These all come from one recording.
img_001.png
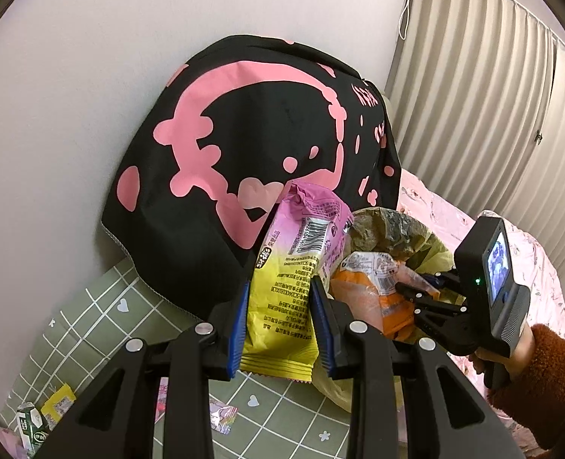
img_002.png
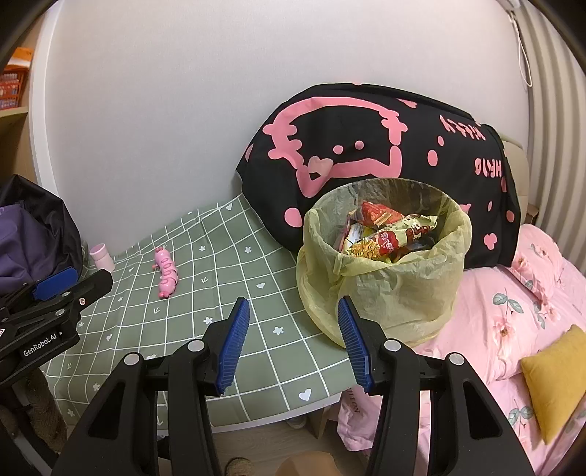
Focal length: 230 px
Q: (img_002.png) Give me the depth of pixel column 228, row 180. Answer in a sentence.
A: Looking through the camera, pixel column 228, row 180 is about 496 millimetres away.
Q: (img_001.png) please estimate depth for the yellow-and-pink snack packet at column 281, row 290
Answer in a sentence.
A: Along the camera's viewing axis, the yellow-and-pink snack packet at column 281, row 290 is 110 millimetres out.
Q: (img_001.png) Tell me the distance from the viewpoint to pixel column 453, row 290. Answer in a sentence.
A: The image puts pixel column 453, row 290 at a depth of 227 millimetres.
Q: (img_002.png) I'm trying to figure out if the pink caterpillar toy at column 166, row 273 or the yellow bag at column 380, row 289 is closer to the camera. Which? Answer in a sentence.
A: Of the pink caterpillar toy at column 166, row 273 and the yellow bag at column 380, row 289, the shallower in depth is the yellow bag.
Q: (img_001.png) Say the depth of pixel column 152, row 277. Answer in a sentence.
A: From the lens, pixel column 152, row 277 is about 190 millimetres away.
